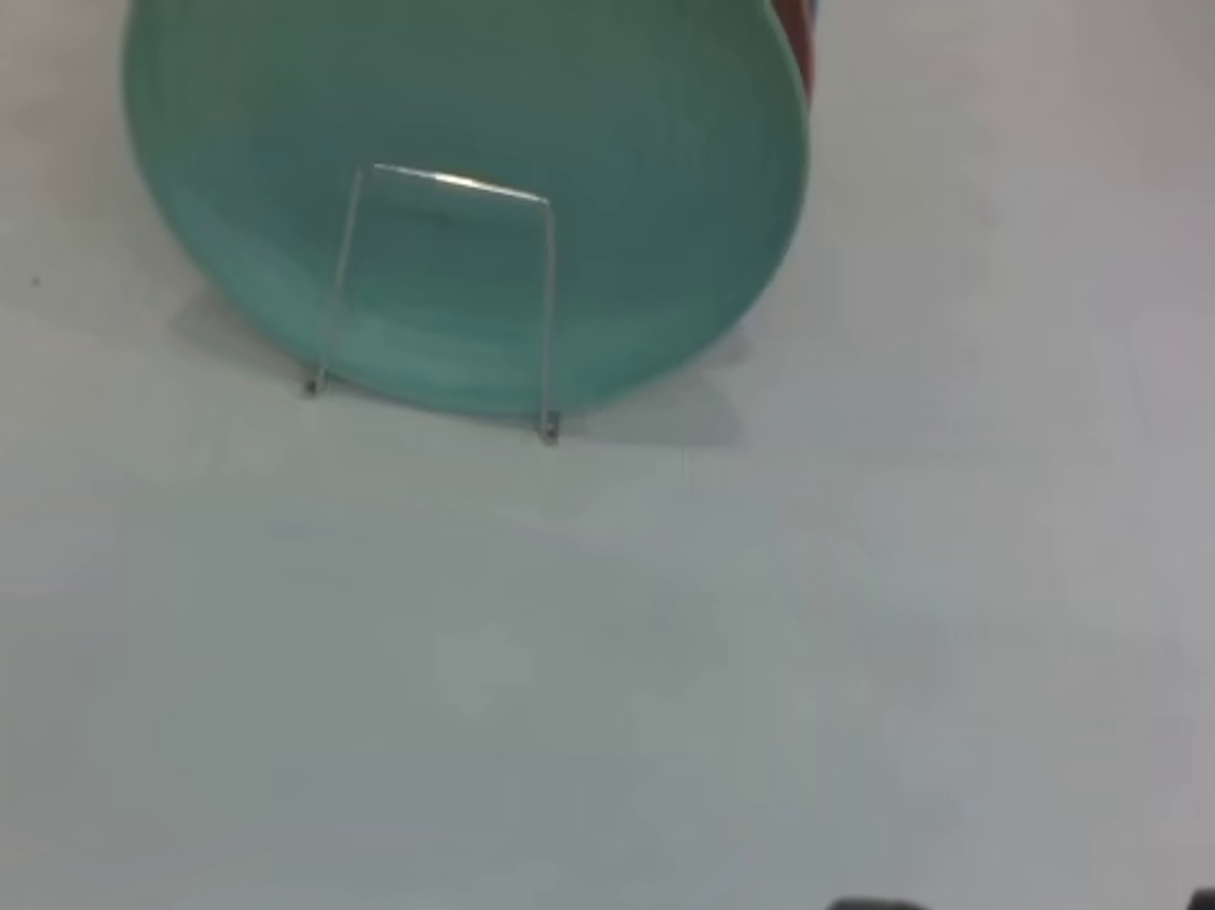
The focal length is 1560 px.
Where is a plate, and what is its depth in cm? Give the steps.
Pixel: (462, 78)
Edge pixels: (165, 220), (798, 220)
Size in pixels = 798 - 165 = 633 px
True size: about 20.8 cm
Depth = focal length * true size / size in pixels = 1560 * 20.8 / 633 = 51.3 cm
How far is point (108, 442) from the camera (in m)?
0.529
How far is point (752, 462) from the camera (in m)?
0.542
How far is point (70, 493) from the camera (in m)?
0.517
